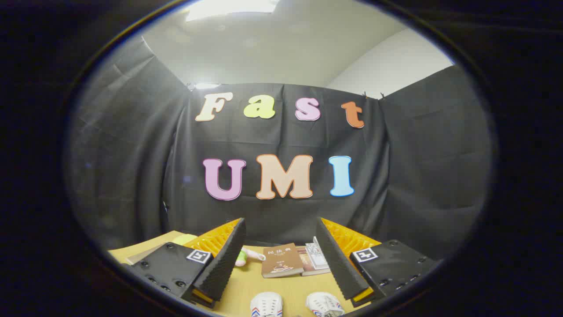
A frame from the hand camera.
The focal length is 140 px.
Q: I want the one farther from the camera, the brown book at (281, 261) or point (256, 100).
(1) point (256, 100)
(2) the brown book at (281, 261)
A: (1)
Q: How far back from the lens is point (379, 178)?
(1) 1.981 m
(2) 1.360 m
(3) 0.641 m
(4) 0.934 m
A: (4)
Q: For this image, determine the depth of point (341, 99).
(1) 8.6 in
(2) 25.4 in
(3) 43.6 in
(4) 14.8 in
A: (3)
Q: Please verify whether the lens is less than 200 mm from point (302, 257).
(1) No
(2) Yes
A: (1)
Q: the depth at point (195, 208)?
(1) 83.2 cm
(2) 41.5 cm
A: (1)
